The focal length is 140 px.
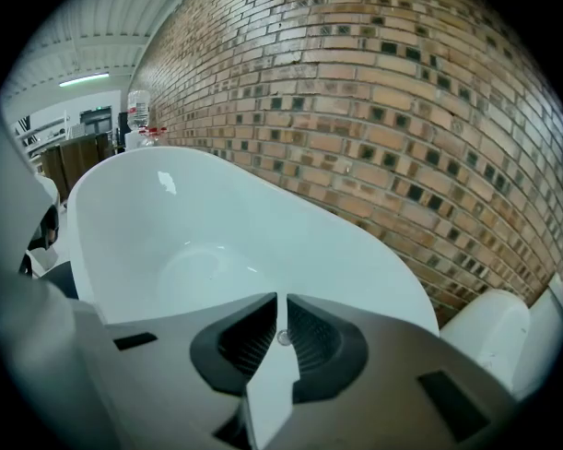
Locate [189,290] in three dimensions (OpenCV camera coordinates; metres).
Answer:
(-0.441, 0.318, 0.554)

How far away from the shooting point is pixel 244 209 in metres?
0.636

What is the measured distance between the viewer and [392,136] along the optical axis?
300 millimetres

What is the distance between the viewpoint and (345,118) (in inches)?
13.59

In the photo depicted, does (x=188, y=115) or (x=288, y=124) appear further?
(x=188, y=115)

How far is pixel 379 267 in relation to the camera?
1.186 ft

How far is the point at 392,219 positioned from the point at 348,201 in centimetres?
16.0

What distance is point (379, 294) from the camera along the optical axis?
338mm

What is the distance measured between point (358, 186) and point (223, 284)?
27.63 inches

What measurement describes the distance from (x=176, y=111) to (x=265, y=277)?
1.402 meters

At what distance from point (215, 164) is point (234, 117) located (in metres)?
0.256

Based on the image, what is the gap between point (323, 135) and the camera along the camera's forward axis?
0.402m

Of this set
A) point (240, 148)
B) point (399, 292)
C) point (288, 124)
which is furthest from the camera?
point (240, 148)

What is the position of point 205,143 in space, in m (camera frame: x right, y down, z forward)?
(-0.460, -0.502, 0.714)

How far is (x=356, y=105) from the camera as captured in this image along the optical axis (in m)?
0.311

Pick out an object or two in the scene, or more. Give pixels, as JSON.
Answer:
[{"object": "stopper", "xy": [284, 338]}]

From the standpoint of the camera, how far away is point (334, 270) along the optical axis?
48.0 centimetres

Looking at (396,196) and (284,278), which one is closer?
(396,196)
